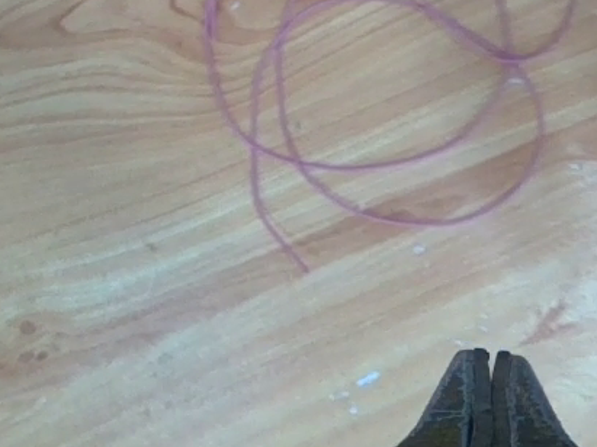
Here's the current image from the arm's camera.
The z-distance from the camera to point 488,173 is thirty-six centimetres.
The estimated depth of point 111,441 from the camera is thirty-seven centimetres.
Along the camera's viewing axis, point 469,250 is thirty-six centimetres out.
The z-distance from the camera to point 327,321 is thirty-seven centimetres.
